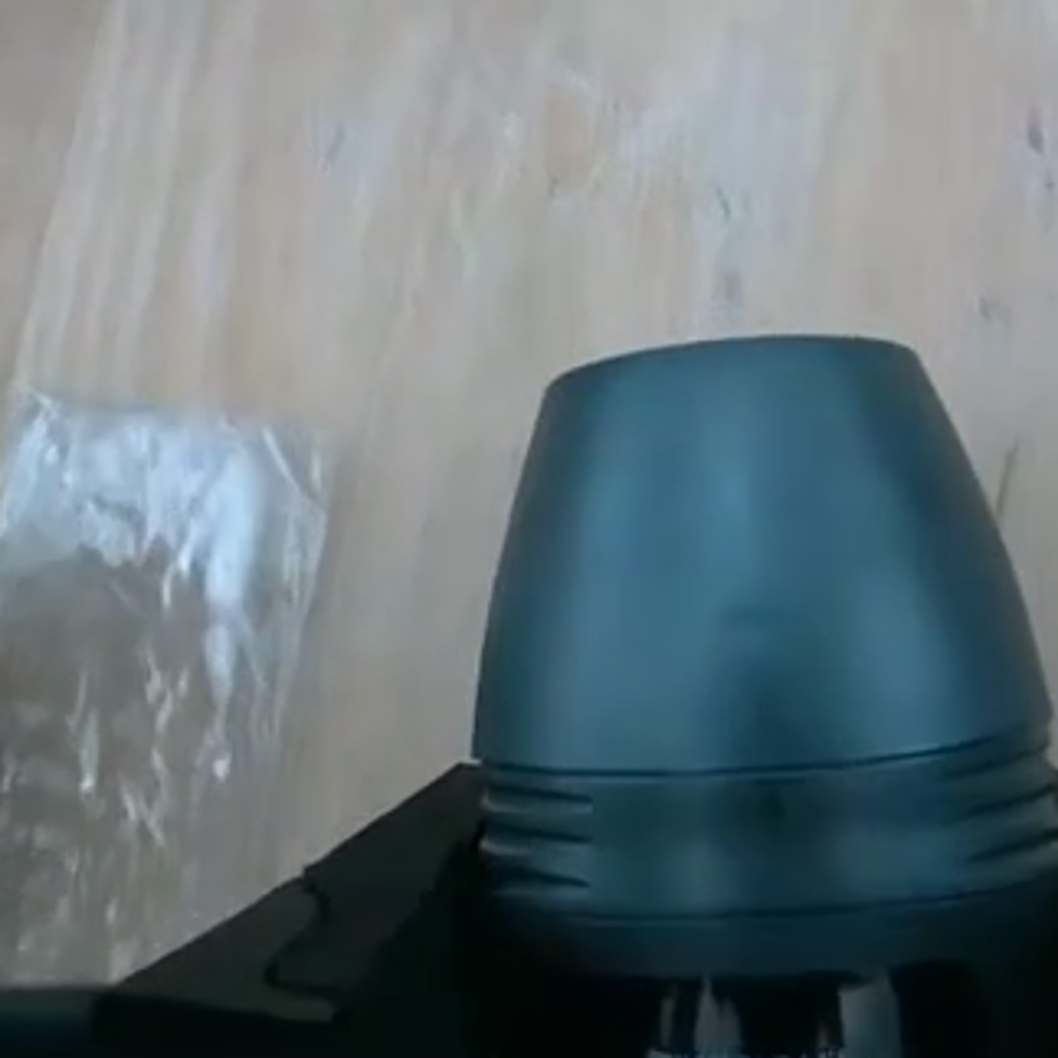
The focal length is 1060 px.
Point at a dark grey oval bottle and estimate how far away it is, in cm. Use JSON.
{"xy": [781, 869], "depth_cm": 7.3}
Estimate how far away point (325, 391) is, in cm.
12.3
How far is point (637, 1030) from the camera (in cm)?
7.3
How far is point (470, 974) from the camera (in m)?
0.08
